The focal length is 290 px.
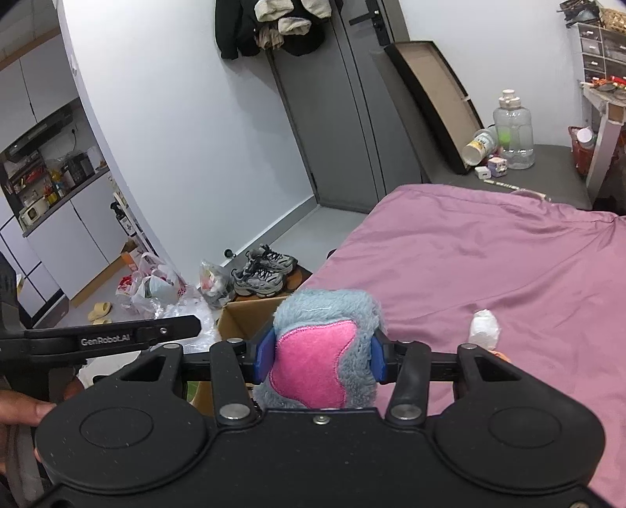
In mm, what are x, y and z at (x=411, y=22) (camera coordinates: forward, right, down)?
(787, 338, -880)

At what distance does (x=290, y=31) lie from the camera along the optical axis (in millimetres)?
911

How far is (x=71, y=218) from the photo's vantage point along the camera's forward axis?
64.25 inches

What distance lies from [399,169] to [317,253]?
56.2cm

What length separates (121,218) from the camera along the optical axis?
1.27 m

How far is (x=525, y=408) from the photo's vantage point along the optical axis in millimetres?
48

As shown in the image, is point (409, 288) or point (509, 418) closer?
point (509, 418)

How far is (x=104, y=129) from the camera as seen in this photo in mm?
848

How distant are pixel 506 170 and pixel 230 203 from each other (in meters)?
1.21

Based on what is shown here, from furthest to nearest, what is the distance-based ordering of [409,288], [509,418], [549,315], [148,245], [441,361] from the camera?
[148,245]
[409,288]
[549,315]
[441,361]
[509,418]

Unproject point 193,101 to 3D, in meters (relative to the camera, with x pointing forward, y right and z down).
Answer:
(1.101, -0.578, -0.712)

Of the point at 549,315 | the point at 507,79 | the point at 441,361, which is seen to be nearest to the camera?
the point at 441,361

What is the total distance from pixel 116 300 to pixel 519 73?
2.45 metres

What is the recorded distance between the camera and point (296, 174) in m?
1.66

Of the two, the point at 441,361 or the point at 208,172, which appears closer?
the point at 441,361

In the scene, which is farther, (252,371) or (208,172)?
(208,172)

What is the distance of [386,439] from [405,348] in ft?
0.17

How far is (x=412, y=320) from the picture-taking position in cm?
38.0

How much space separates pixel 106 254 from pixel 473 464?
2.60 m

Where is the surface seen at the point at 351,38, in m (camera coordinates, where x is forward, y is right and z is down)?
(0.971, 0.131, -0.927)

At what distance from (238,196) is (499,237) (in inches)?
49.02

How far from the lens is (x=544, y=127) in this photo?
28.64 inches

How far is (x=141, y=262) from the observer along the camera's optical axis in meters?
1.26
